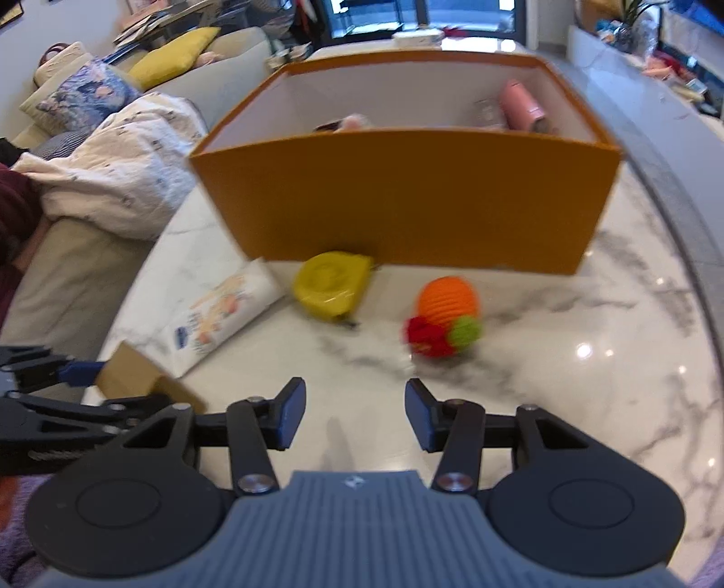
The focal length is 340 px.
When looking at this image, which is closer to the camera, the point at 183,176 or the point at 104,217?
the point at 104,217

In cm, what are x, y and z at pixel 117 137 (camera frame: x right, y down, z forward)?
(-60.3, -42.2, 61.3)

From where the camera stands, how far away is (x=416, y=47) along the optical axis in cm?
66.4

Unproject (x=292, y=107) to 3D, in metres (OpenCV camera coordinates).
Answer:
(-0.080, -0.245, 0.364)

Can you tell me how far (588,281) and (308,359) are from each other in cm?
23.2

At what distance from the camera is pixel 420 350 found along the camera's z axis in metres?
0.211

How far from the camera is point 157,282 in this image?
32.2 cm

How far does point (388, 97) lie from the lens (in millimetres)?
344

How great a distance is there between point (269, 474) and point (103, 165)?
2.910ft

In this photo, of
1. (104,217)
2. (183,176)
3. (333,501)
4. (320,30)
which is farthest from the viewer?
(320,30)

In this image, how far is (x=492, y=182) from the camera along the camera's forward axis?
18.7 cm

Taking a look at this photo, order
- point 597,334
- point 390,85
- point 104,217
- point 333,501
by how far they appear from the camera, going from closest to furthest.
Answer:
1. point 333,501
2. point 597,334
3. point 390,85
4. point 104,217

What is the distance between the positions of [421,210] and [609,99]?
2.028m

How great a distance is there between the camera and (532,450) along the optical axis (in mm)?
63

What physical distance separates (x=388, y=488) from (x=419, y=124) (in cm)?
41.0

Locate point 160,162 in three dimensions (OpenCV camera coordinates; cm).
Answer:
(-49.4, -35.9, 69.1)

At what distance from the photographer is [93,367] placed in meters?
0.185

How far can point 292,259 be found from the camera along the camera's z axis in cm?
29.6

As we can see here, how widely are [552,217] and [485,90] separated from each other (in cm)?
21.5

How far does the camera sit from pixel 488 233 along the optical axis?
0.222 metres

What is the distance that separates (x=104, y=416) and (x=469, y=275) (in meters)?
0.261

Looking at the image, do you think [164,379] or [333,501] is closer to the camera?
[333,501]
